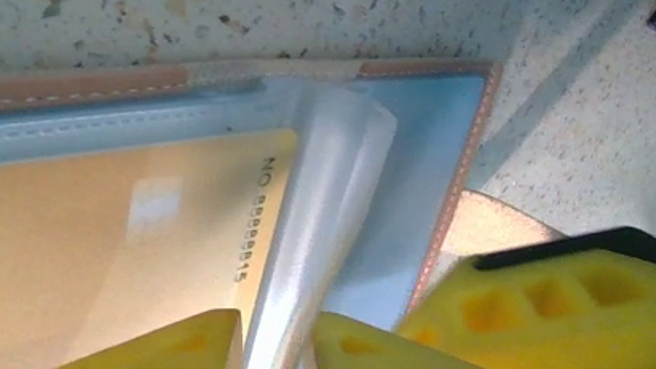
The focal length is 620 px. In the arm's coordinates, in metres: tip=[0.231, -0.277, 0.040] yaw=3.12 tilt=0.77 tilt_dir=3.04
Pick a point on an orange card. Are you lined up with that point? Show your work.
Orange card: at (98, 262)
Spot straight below the gripper: (192, 275)
Offset right in the image: about -0.016 m
Offset up in the image: about 0.014 m
Image right, in the arm's axes = (cos(yaw), sin(yaw)) = (cos(3.12), sin(3.12)) = (-1.000, 0.022)
Image up, in the arm's axes = (-sin(yaw), cos(yaw)) = (-0.022, -1.000)
Move = offset right * image right + offset up * image up = -0.016 * (-1.000, 0.022) + 0.014 * (-0.022, -1.000) = (0.016, -0.014) m
Goal = tip + move = (0.231, -0.277) + (0.016, -0.014) = (0.247, -0.291) m
Distance to move = sqrt(0.016^2 + (-0.014)^2) = 0.021 m
Lined up (within 0.02 m)? 0.021 >= 0.02, so no
